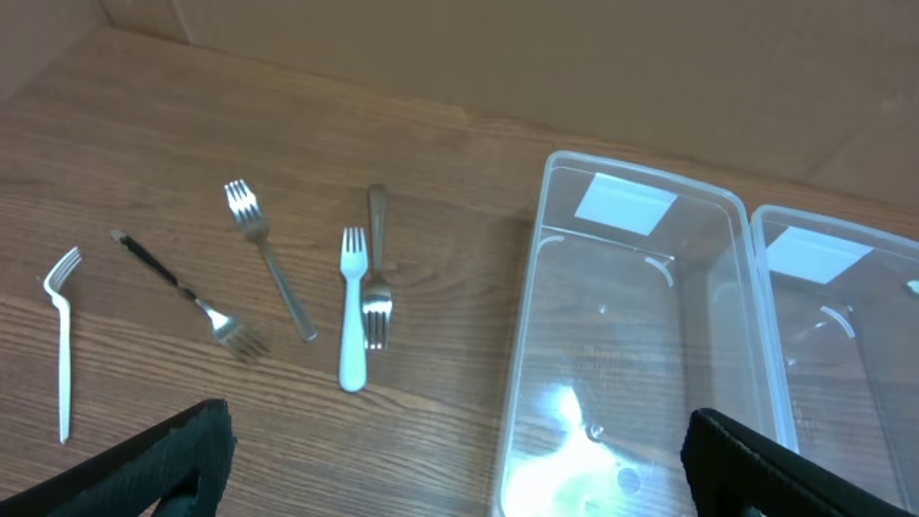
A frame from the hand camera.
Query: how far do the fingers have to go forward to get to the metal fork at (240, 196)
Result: about 37.2 cm
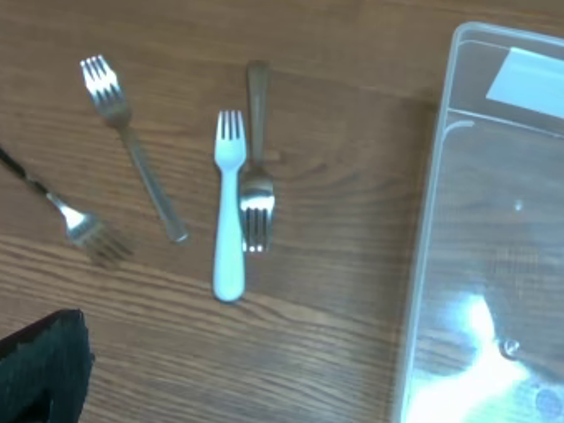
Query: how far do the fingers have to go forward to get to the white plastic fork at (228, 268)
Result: about 24.2 cm
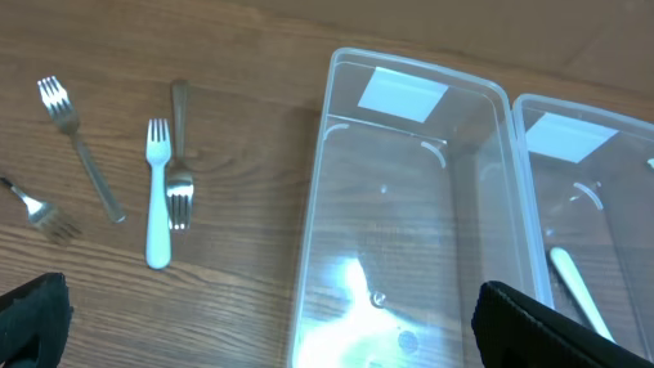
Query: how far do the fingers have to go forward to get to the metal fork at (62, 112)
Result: about 34.7 cm
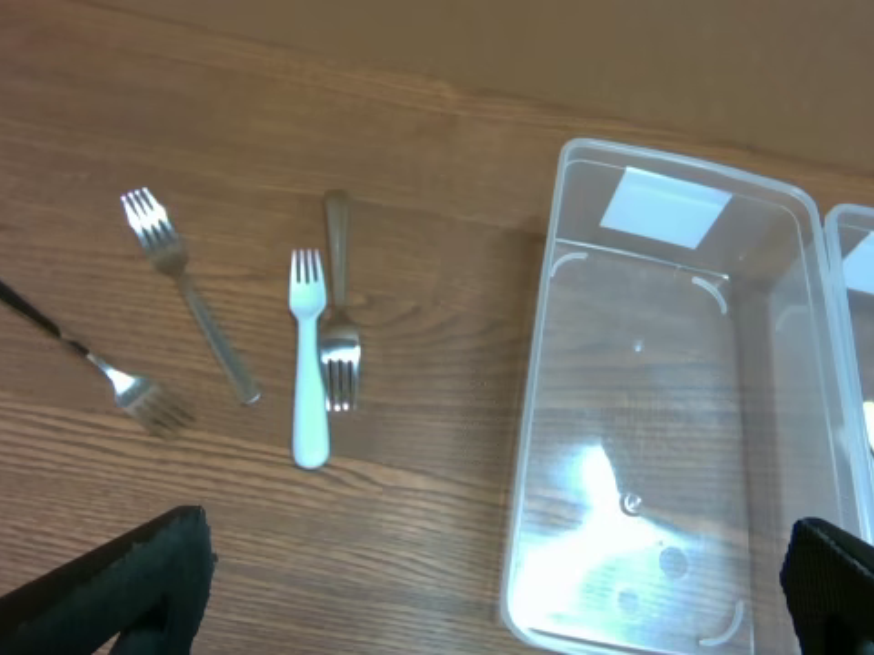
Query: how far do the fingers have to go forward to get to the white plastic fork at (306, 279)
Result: about 32.6 cm
